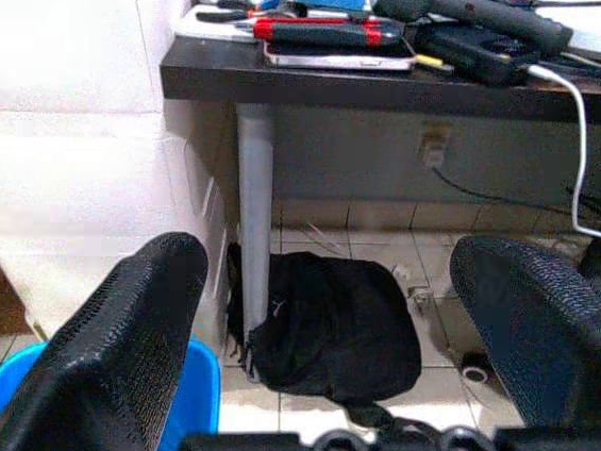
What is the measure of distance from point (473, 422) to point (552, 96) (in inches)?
27.35

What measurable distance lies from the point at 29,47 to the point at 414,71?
358mm

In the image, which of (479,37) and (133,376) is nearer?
(133,376)

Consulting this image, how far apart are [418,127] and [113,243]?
76.2 centimetres

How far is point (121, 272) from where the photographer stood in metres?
0.075

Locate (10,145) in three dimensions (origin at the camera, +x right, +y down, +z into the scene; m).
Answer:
(-0.312, -0.087, 0.464)

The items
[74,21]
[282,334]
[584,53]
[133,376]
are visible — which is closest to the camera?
[133,376]

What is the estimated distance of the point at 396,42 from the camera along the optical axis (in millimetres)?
408

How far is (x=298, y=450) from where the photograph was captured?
0.056 m

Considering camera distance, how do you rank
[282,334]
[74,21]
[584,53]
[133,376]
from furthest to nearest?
[282,334], [584,53], [74,21], [133,376]

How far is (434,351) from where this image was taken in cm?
96.2

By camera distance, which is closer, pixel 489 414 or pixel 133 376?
pixel 133 376

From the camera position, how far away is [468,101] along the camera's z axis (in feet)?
1.329

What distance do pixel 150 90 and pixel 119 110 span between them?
0.039 metres

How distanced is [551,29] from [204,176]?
1.502ft

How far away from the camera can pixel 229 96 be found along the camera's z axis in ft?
1.306

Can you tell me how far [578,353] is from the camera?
0.062 metres

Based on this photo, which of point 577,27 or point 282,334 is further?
point 282,334

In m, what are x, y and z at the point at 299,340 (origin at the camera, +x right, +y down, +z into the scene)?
(-0.002, 0.223, 0.840)

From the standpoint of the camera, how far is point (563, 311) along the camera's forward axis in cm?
6.5

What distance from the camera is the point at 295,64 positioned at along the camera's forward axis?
0.395m

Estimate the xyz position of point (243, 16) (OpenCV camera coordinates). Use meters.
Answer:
(-0.062, -0.225, 0.458)

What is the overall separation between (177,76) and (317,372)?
2.035 feet
